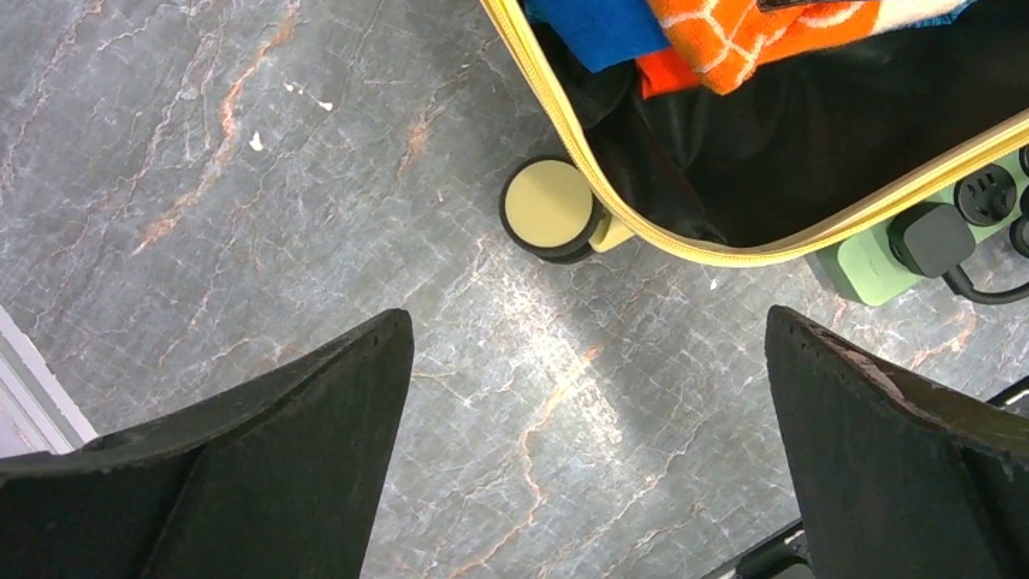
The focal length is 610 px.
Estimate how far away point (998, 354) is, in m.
0.39
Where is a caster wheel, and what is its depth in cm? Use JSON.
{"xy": [548, 203], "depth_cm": 31.8}
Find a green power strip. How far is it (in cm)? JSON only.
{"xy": [869, 275], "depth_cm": 35.3}
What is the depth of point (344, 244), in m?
0.37
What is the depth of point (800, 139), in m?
0.33
